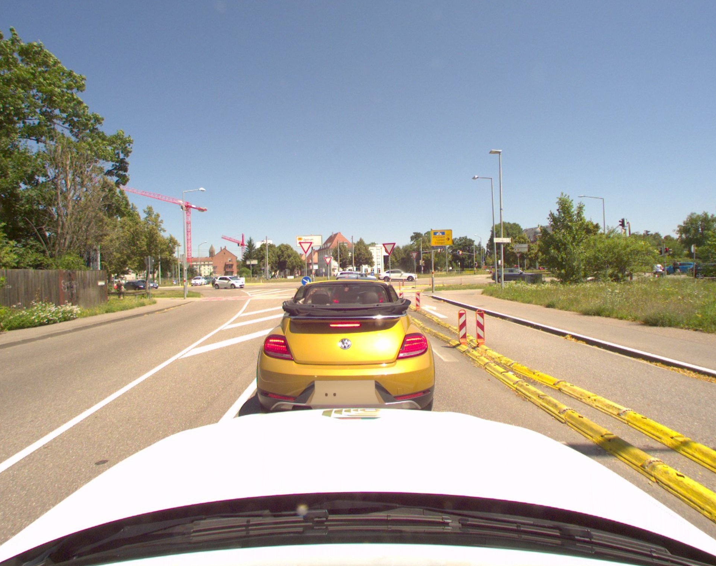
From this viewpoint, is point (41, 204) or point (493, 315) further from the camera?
point (41, 204)

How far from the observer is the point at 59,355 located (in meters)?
7.78

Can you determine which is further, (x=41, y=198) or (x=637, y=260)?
(x=637, y=260)

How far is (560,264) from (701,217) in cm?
7565

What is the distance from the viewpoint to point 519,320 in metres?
10.9

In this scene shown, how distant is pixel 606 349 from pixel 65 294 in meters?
19.0

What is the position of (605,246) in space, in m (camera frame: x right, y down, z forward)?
(15.43, -2.32, 23.21)

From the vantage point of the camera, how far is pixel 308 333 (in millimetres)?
3500

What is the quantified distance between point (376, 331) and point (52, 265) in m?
18.5

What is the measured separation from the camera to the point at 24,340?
9750 millimetres

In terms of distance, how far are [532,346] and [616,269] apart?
741 inches

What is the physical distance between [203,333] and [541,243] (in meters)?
22.2

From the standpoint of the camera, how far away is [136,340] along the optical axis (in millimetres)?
9243

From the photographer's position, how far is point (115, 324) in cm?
1357

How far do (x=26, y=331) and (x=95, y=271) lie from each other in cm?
672

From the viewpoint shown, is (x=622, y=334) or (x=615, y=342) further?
(x=622, y=334)

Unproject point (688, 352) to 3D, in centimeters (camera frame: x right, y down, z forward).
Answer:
(544, 112, 622)

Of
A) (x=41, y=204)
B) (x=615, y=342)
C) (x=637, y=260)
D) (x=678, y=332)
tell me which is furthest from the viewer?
(x=637, y=260)

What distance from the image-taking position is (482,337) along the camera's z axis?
8399 millimetres

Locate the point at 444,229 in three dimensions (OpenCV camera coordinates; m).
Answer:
(6.10, -3.79, 25.97)

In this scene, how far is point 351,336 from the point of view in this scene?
346cm

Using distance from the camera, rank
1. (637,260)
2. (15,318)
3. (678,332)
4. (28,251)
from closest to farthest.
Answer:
(678,332) → (15,318) → (28,251) → (637,260)

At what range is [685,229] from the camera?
75354 millimetres
